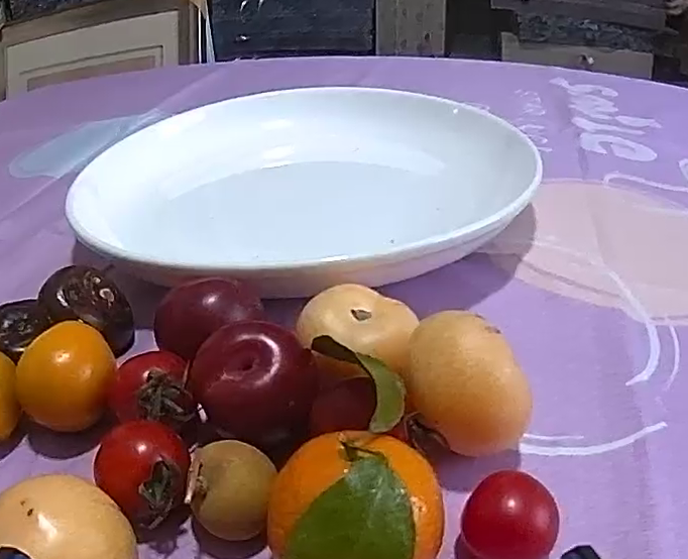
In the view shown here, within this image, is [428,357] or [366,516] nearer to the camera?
[366,516]

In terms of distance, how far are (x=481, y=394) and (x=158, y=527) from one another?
4.12 inches

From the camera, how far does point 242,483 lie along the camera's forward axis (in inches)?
6.29

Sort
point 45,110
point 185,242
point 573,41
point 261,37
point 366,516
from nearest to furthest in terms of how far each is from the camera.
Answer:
point 366,516 → point 185,242 → point 45,110 → point 573,41 → point 261,37

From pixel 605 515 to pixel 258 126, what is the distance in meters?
0.342

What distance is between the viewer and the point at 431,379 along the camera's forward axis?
17.4 cm

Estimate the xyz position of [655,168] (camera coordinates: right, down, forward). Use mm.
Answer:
(228, -89, 412)

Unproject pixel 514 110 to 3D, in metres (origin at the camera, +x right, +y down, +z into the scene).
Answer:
(0.150, -0.151, 0.517)

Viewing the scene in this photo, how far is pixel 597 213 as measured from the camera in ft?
1.122

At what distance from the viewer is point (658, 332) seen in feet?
0.804

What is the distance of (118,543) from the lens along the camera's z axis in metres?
0.142

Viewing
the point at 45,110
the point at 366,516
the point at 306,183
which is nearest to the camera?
the point at 366,516

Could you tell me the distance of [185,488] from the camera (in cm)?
16.3

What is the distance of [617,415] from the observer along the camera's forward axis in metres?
0.205

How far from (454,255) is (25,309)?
18.3 centimetres

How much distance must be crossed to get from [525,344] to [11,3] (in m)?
1.824

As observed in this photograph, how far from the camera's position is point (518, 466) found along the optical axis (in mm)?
188

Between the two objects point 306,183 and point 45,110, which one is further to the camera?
point 45,110

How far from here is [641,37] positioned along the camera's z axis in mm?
1203

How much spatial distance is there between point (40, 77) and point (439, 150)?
1.412 m

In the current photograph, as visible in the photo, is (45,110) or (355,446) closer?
(355,446)

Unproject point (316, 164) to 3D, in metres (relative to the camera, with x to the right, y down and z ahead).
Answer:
(-0.017, -0.073, 0.391)
